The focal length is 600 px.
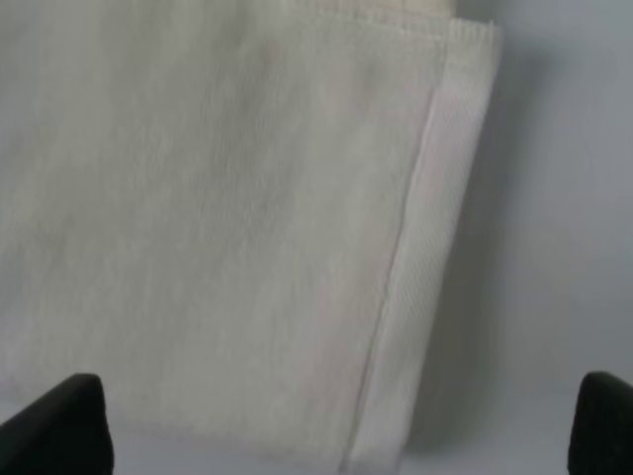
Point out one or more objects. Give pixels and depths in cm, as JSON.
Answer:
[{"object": "towel", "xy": [218, 218], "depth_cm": 22.6}]

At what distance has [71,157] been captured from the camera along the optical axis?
0.738ft

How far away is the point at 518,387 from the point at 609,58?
0.125 m

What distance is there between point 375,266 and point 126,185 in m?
0.098

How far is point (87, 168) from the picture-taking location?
225mm

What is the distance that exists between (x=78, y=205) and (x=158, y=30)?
0.071 metres

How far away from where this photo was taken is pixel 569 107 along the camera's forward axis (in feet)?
0.724

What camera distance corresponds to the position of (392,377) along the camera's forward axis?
231 mm

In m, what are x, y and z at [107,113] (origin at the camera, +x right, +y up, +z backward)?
(-0.078, 0.046, -0.223)

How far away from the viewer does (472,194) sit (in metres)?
0.224

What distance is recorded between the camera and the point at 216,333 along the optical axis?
9.07 inches

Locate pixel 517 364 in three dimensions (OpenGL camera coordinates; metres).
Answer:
(0.075, -0.047, -0.230)

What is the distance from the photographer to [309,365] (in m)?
0.231

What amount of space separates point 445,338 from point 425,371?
0.015m

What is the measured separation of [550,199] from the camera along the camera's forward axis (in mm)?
224
